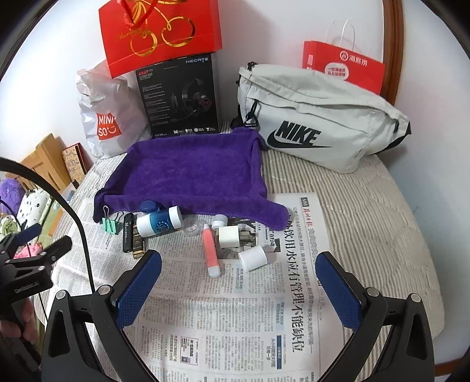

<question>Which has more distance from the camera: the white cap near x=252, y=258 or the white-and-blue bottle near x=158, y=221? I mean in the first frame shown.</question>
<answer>That's the white-and-blue bottle.</answer>
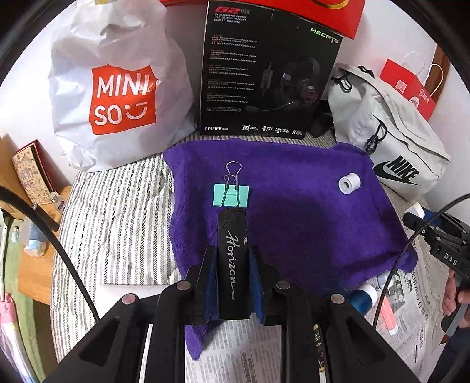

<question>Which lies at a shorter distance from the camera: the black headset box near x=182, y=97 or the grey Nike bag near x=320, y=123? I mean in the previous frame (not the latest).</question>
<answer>It looks like the grey Nike bag is nearer.</answer>
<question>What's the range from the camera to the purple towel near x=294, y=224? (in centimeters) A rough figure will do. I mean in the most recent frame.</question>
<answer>22 centimeters from the camera.</answer>
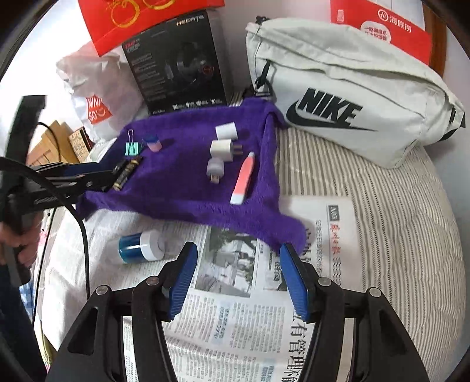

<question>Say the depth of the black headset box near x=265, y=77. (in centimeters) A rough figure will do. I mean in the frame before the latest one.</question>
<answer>22 centimeters or so.</answer>
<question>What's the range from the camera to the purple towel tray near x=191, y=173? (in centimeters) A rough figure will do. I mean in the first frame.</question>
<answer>37 centimeters, roughly.</answer>
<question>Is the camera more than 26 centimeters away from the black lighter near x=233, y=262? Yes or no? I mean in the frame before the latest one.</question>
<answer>No.</answer>
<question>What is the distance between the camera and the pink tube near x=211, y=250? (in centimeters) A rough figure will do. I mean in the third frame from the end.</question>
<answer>The depth is 25 centimeters.</answer>
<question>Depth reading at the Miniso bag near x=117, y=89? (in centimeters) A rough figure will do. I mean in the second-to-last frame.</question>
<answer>It's 13 centimeters away.</answer>
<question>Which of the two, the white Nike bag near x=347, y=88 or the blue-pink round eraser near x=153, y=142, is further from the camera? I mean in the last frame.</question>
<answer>The blue-pink round eraser is farther.</answer>
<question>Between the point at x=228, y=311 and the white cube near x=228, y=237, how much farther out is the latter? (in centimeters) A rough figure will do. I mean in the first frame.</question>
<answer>It's 5 centimeters farther away.</answer>
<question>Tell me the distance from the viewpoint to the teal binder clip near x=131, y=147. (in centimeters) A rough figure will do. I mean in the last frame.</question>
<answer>Maybe 32 centimeters.</answer>
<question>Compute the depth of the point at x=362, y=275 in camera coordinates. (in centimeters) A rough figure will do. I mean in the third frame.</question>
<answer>Around 15 centimeters.</answer>
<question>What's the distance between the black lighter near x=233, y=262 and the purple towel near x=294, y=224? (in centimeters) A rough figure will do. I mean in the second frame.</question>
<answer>Approximately 13 centimeters.</answer>
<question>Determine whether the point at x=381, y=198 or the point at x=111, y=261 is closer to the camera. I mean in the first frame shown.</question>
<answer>The nearer one is the point at x=111, y=261.</answer>
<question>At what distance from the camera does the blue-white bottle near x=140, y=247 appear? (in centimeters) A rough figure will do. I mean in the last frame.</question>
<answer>Approximately 17 centimeters.</answer>
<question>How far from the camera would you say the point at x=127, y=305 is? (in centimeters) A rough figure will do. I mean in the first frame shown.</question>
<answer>I'd estimate 6 centimeters.</answer>
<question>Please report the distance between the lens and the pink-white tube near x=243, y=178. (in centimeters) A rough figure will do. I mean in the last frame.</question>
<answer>About 23 centimeters.</answer>
